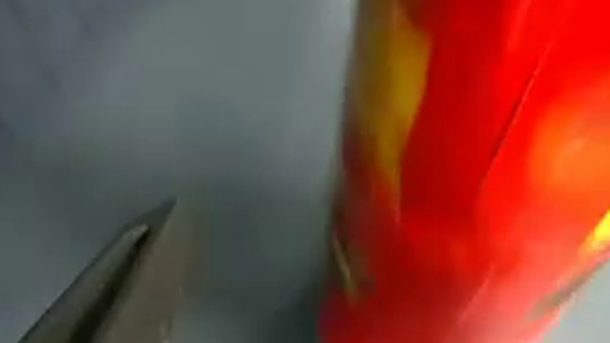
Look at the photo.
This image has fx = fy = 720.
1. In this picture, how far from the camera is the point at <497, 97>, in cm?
That's 8.9 cm.
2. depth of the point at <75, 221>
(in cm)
About 23.6 cm from the camera.
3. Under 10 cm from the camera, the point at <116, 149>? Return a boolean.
false
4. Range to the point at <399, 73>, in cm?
The point at <399, 73> sits about 10.0 cm away.
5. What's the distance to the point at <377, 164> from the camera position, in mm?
Looks like 118 mm.
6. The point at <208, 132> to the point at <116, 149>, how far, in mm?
roughly 30 mm
